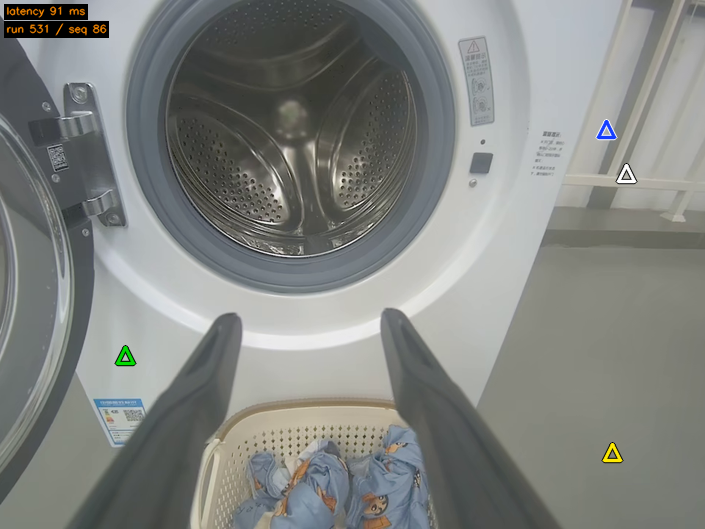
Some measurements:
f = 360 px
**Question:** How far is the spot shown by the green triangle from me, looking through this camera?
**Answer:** 0.422 metres

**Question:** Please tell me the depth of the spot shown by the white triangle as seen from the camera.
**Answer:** 1.411 metres

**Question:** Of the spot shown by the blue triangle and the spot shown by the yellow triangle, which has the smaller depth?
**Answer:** the spot shown by the yellow triangle

